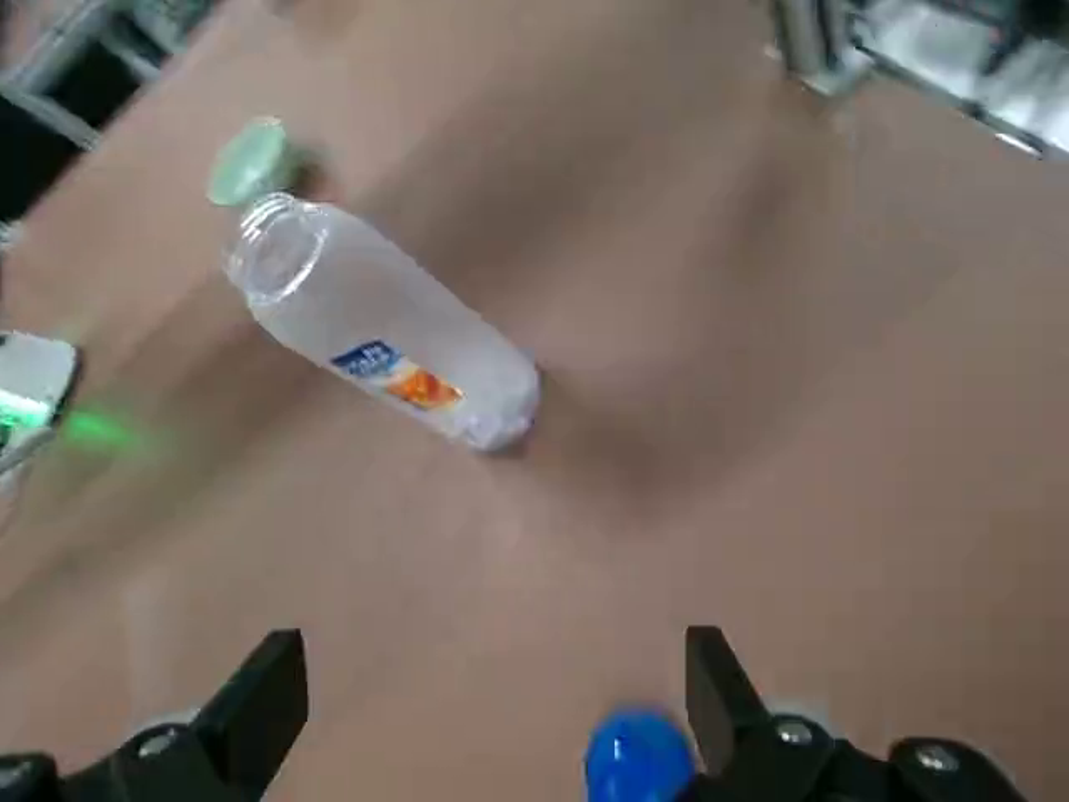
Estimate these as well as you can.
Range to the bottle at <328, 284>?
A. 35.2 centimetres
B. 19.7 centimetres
A
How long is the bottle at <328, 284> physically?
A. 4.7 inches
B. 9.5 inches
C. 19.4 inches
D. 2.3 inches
B
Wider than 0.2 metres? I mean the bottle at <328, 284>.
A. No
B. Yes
A
